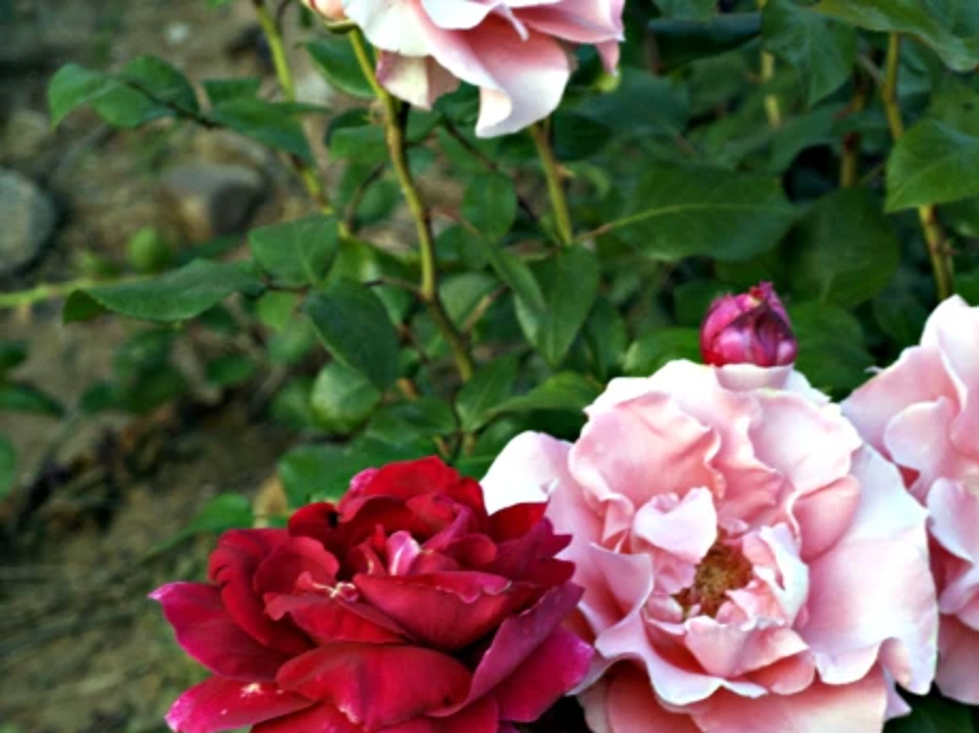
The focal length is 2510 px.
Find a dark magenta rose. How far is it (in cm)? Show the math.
Position in the image: (380, 629)
Edge pixels: (193, 655), (576, 599)
Size in the image = √((576 - 193)² + (655 - 599)²) = 387 px
Physical size ≈ 8.5 cm
Depth = focal length · physical size / size in the image = 2510 · 8.5 / 387 = 55.1 cm
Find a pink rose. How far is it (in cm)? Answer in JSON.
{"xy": [734, 580], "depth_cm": 61.0}
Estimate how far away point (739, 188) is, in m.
0.76
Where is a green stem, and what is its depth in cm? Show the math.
Position in the image: (414, 207)
Edge pixels: (359, 33), (466, 378)
Size in the image = √((466 - 359)² + (378 - 33)²) = 361 px
Physical size ≈ 10.1 cm
Depth = focal length · physical size / size in the image = 2510 · 10.1 / 361 = 70.2 cm
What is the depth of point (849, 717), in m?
0.60
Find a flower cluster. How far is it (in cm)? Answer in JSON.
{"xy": [717, 614], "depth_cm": 59.7}
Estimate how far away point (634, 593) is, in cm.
59.3
